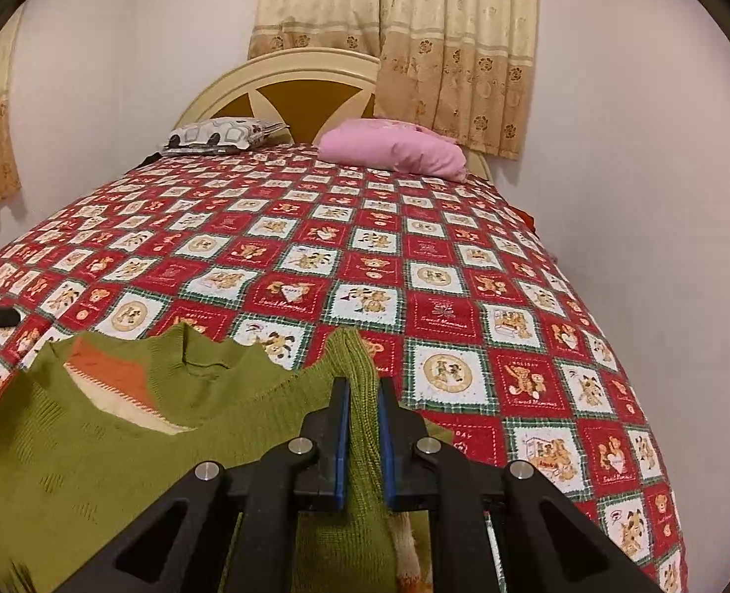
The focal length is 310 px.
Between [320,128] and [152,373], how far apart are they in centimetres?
149.2

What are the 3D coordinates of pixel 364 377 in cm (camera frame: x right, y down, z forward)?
(0.0, 3.3, 12.3)

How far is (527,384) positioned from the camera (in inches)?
11.10

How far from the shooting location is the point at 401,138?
0.98 metres

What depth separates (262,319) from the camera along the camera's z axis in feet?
1.05

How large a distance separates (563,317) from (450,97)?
1.29m

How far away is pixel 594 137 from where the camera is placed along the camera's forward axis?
1.21 m

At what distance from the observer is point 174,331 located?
26.4 cm

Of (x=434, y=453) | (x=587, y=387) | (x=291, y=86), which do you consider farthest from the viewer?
(x=291, y=86)

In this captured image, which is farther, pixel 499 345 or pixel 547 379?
pixel 499 345

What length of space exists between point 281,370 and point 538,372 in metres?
0.28

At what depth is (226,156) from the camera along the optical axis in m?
1.11

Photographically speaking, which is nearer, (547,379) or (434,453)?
(434,453)

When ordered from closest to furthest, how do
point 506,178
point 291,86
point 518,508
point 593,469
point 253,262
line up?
1. point 518,508
2. point 593,469
3. point 253,262
4. point 291,86
5. point 506,178

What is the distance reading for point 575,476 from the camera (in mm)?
189

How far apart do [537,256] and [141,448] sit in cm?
75.2

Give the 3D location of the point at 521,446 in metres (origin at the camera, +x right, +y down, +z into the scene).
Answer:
(0.140, 0.131, 0.219)

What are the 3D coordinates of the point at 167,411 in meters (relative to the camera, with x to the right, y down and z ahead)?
(-0.167, 0.096, 0.205)

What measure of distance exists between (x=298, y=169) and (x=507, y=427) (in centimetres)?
93.4

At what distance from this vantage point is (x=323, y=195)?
704mm

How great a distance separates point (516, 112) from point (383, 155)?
0.89 metres

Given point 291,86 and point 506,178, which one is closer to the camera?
point 291,86

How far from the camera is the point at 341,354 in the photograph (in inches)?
5.58
